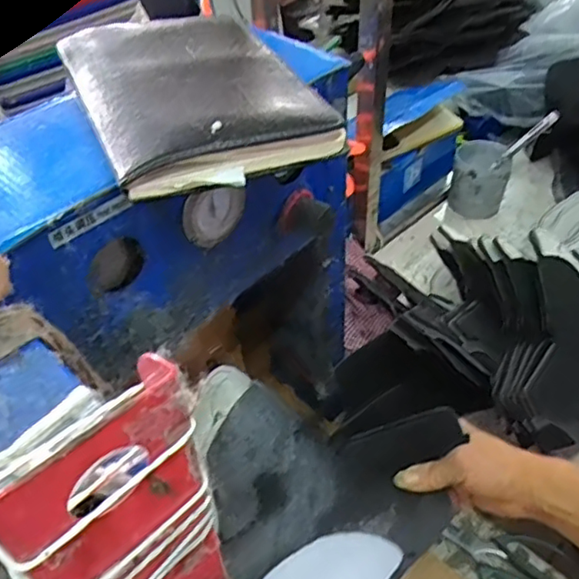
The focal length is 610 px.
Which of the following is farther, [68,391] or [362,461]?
[362,461]

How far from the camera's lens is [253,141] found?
353mm

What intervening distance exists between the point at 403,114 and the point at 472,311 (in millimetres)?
371

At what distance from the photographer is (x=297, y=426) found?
19.24 inches

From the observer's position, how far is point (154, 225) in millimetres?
407

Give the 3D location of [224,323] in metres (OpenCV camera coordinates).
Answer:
(-0.070, 0.036, 0.657)

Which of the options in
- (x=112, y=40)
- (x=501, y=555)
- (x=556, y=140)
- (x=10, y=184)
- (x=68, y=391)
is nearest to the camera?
(x=68, y=391)

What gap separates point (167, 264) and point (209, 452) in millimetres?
160

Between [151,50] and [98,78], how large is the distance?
5.1cm

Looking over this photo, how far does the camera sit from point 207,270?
464mm

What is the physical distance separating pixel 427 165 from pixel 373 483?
0.606 metres

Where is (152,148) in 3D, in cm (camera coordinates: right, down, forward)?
(-7.7, -8.0, 34.4)

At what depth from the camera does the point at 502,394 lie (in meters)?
0.552

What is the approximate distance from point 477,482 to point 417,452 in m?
0.049

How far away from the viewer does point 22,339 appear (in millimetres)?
281

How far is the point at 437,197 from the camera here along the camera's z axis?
95.1 cm

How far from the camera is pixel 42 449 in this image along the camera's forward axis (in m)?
0.238

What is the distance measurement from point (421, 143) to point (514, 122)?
0.230 meters

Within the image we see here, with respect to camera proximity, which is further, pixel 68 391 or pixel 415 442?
pixel 415 442

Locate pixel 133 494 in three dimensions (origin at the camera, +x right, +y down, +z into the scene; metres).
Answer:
(-0.046, 0.061, 0.181)

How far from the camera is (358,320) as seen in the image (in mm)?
747

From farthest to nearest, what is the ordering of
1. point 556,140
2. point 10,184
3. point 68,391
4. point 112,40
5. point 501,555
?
point 556,140 → point 501,555 → point 112,40 → point 10,184 → point 68,391

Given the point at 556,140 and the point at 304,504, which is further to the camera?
the point at 556,140
